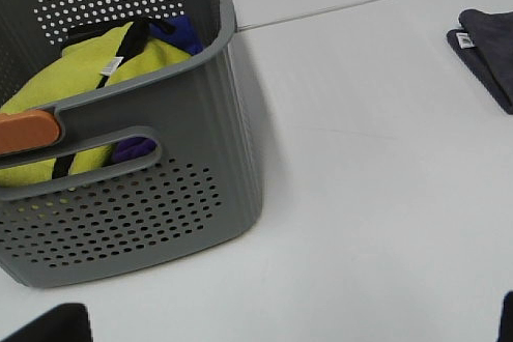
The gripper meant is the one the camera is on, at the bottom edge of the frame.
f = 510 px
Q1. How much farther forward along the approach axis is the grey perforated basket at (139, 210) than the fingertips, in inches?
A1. Around 9.8 in.

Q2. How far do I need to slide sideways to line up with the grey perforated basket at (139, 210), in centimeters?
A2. Left 10.8 cm.

